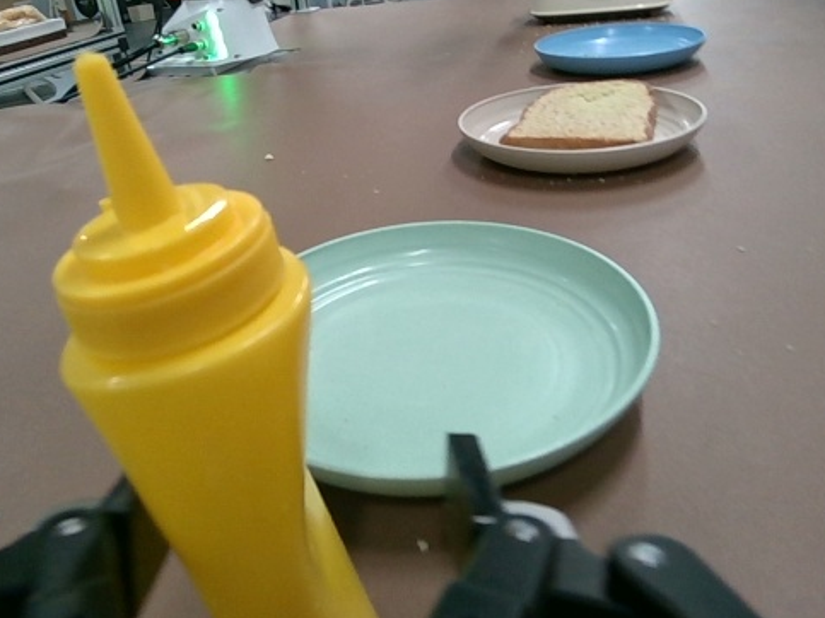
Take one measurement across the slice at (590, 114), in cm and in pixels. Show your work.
Physical span ~ 10.8 cm
Edges: (522, 119), (656, 111)
Apparent span = sqrt((656 - 522)**2 + (119 - 111)**2) = 134 px
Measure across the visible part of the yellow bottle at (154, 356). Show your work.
Physical span ~ 3.2 cm
Edges: (64, 375), (308, 325)
Apparent span = sqrt((308 - 64)**2 + (375 - 325)**2) = 249 px
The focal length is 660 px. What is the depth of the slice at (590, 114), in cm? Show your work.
Depth = focal length * physical span / apparent span = 660 * 10.8 / 134 = 53.2 cm
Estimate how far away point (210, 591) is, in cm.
11.7
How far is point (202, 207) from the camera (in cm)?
8.3
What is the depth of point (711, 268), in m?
0.358
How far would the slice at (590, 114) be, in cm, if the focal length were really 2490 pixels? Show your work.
Depth = focal length * physical span / apparent span = 2490 * 10.8 / 134 = 200.7 cm
